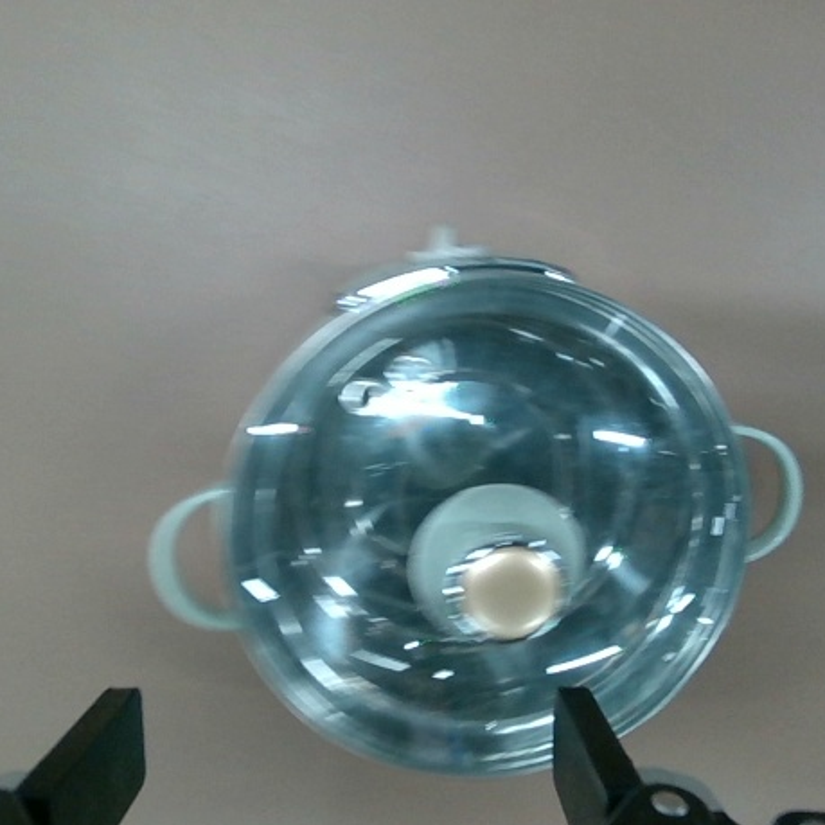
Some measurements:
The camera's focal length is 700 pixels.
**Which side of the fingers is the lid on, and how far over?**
right 2.1 inches

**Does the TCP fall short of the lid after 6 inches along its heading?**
no

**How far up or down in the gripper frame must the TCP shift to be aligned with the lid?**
up 0.4 inches

